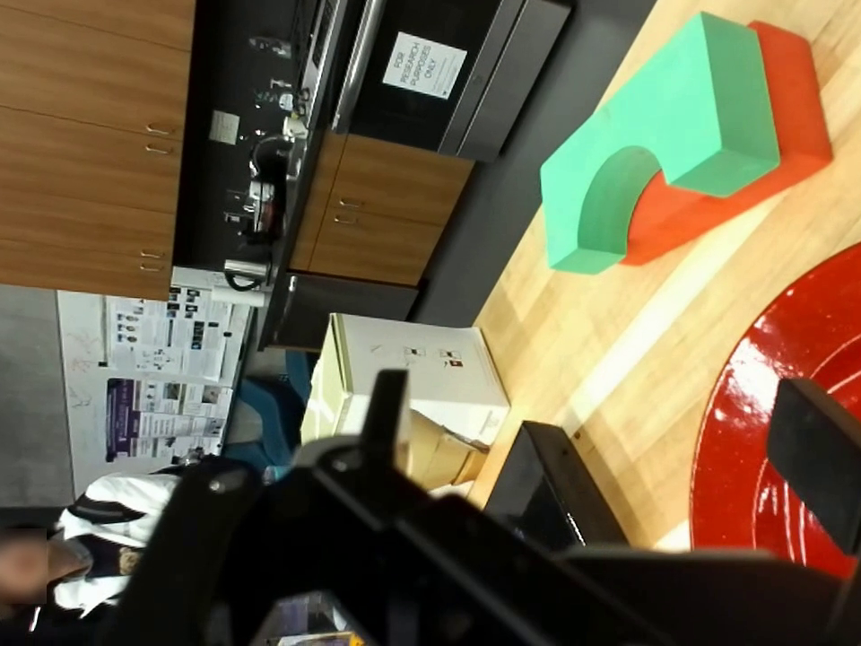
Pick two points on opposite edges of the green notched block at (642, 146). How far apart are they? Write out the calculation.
True size ~ 15.2 cm
Edges: (543, 207), (764, 74)
Size in pixels = sqrt((764 - 543)**2 + (207 - 74)**2) = 258 px
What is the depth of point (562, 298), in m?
0.539
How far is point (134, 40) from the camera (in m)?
2.563
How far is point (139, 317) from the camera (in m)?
4.277
